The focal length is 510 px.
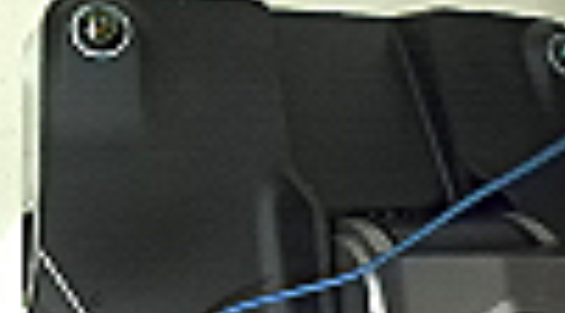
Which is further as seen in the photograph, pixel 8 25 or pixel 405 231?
pixel 8 25

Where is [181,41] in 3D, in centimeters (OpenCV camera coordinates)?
(-9.3, -10.7, 45.9)

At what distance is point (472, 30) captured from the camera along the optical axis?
0.611 meters

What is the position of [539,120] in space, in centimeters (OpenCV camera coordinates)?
(28.5, -4.2, 61.3)

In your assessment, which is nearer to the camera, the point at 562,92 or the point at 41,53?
the point at 41,53

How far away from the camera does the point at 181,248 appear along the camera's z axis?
0.409 meters

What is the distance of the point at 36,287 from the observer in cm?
37.1

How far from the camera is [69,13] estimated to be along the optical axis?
1.362 ft

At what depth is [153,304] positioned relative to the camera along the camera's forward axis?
38.8 cm

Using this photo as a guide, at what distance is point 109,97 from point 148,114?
3.6 cm

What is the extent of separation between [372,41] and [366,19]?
0.030m

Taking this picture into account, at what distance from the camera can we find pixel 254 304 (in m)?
0.404

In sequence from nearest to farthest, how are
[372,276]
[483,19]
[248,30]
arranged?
1. [372,276]
2. [248,30]
3. [483,19]

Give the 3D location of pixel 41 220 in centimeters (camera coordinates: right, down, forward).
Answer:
(-18.8, 5.1, 37.9)

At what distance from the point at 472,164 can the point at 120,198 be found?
1.185 ft

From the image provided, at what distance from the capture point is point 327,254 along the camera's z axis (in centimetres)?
41.4

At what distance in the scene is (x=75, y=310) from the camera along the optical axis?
0.373 m

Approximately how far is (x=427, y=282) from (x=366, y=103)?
0.252 m

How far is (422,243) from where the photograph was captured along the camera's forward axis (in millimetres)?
402

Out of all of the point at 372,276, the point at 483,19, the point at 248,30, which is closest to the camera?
the point at 372,276

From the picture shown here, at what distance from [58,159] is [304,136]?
23.7 cm

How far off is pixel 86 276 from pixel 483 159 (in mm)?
415

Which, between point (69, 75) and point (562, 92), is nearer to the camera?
point (69, 75)
